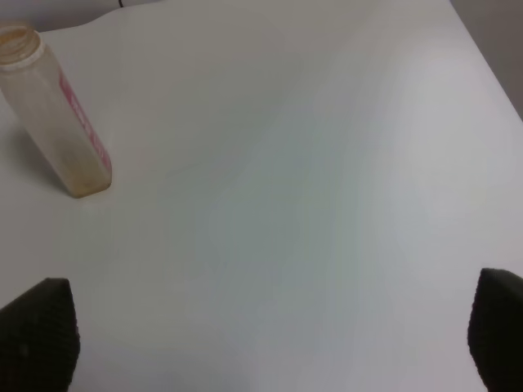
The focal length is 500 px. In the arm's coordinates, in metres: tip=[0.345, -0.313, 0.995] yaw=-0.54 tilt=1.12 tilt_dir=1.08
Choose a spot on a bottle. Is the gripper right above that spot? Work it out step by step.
Bottle: pixel (37, 90)
Spot straight below the gripper: below the picture
Offset right in the picture ≈ -0.158 m
Offset up in the picture ≈ 0.225 m
Picture right, in the arm's axes = (cos(yaw), sin(yaw)) = (cos(-0.54), sin(-0.54)) = (0.858, -0.514)
Picture up, in the arm's axes = (-sin(yaw), cos(yaw)) = (0.514, 0.858)
Move = offset right × picture right + offset up × picture up = -0.158 × (0.858, -0.514) + 0.225 × (0.514, 0.858) = (-0.020, 0.274) m
New position = tip + move = (0.345, -0.313) + (-0.020, 0.274) = (0.325, -0.039) m
Distance to move = √((-0.020)² + 0.274²) = 0.275 m
Lined up (within 0.02 m)? 0.275 ≥ 0.02, so no
